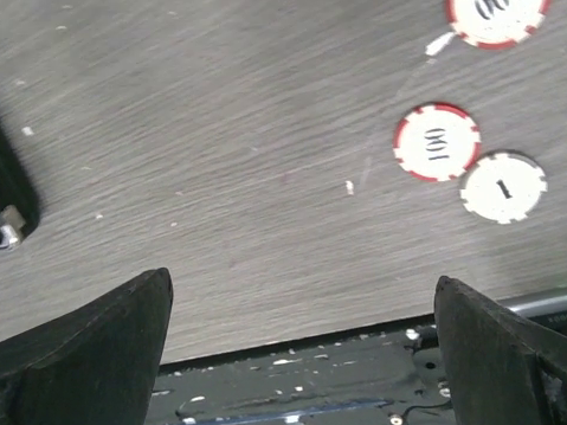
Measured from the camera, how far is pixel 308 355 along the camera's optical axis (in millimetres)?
347

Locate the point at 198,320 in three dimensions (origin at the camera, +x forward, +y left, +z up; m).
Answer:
(0.355, 0.058, -0.075)

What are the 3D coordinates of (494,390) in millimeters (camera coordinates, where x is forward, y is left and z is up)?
(98, -42, -35)

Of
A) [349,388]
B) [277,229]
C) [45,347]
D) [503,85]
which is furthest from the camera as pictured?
[349,388]

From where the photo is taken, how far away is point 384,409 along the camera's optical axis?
0.354 metres

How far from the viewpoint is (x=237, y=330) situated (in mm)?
350

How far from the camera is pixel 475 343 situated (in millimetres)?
109

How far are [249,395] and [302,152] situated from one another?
0.212m

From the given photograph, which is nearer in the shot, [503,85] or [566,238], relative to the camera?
[503,85]

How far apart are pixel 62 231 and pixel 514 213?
0.899 ft

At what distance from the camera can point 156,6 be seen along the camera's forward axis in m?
0.243

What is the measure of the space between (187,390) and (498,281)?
252 mm

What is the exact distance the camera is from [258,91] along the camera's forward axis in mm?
254

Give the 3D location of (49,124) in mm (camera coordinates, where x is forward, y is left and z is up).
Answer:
(295, 131, 49)

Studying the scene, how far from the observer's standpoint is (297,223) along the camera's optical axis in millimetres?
290

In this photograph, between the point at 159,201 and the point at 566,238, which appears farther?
the point at 159,201

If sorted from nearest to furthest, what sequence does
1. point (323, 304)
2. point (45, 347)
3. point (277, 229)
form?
point (45, 347)
point (277, 229)
point (323, 304)

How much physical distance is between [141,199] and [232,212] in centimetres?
5.6

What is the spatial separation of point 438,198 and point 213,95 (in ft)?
0.413

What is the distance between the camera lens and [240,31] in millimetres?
240

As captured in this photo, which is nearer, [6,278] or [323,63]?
[323,63]

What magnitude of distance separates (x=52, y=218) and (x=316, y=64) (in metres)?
0.202

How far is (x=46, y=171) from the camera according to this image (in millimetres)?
313
